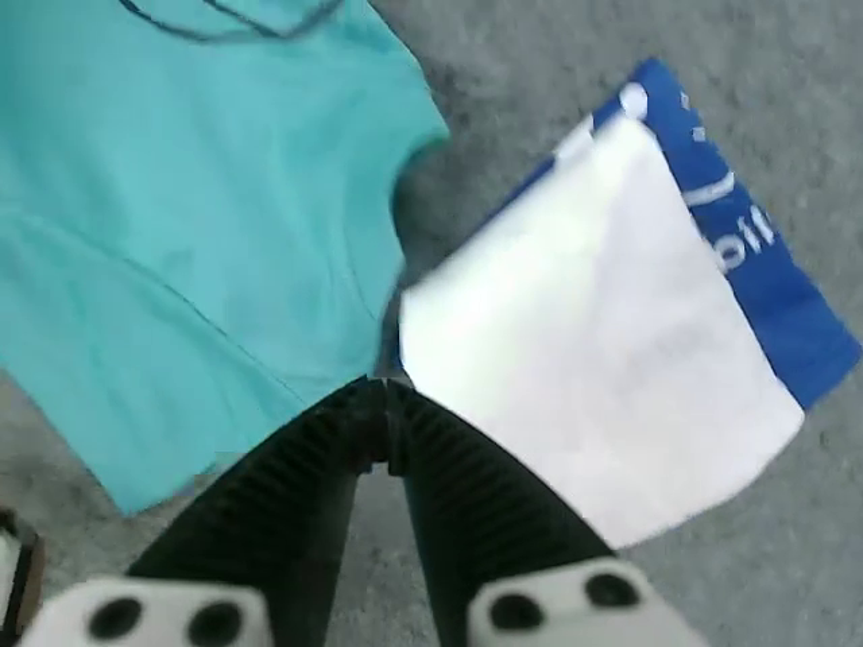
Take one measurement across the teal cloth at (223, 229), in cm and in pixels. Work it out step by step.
True size: about 16.5 cm
Edge pixels: (223, 45), (223, 456)
Size in pixels = 456 - 45 = 411 px
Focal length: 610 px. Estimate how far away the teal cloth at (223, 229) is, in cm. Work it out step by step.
Distance = focal length * true size / size in pixels = 610 * 16.5 / 411 = 24.5 cm
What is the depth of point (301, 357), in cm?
25.9
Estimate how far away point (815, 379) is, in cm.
28.5
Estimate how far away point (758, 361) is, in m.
0.270
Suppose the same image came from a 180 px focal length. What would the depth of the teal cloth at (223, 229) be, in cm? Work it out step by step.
Distance = focal length * true size / size in pixels = 180 * 16.5 / 411 = 7.2 cm
